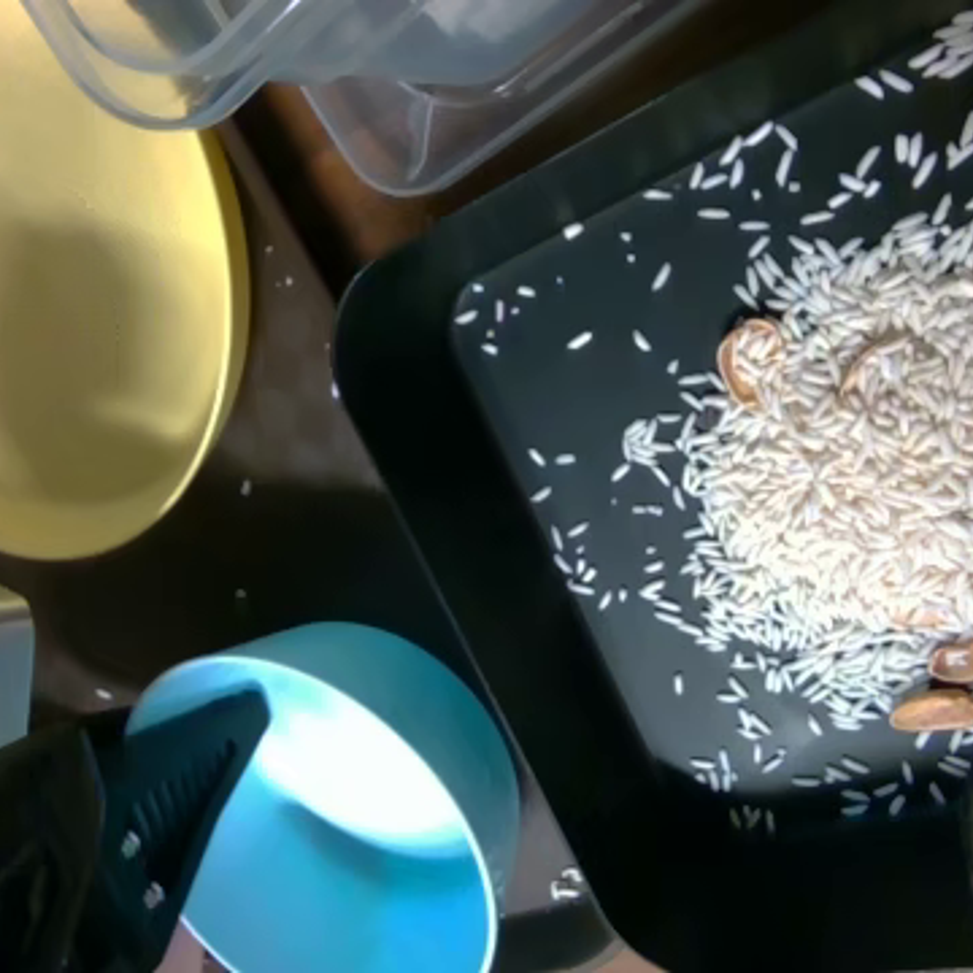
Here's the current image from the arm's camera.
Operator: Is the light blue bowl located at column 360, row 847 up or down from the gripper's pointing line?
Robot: It's down in the gripper's frame.
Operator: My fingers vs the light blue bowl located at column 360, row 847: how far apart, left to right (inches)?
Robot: I'd say 2.1 in left.
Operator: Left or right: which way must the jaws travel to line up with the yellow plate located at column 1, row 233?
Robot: It's left for the yellow plate located at column 1, row 233.
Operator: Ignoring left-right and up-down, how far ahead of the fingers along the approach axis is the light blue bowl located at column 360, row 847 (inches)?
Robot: 5.6 in forward.
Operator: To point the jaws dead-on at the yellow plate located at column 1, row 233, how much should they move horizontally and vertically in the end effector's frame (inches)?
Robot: You'd move 6.3 in left and 1.2 in up.
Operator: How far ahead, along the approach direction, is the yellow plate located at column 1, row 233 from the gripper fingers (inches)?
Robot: Looks like 7.9 in.
